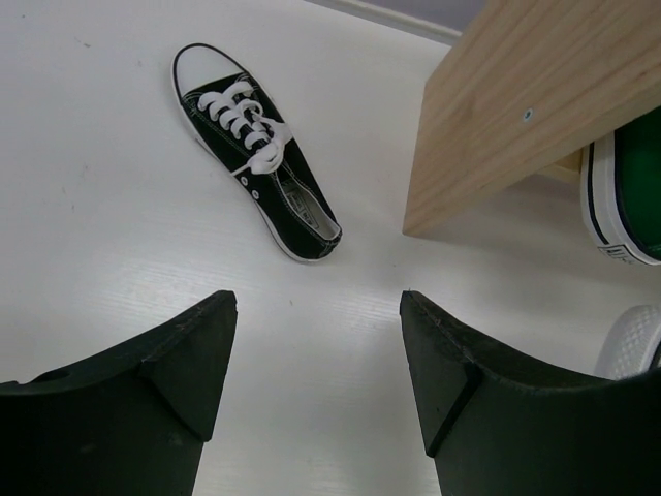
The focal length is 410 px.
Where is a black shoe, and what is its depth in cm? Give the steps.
Location: (234, 121)
Edge pixels: (229, 171), (287, 126)
Size in pixels = √((287 - 229)² + (171 - 126)²) = 73 px
Physical size ≈ 7.1 cm
Depth = focal length × physical size / size in pixels = 410 × 7.1 / 73 = 39.9 cm
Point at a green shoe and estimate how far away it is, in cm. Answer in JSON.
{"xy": [621, 173], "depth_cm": 22.8}
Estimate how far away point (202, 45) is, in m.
0.400
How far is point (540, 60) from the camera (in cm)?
26.2
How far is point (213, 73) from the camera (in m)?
0.394
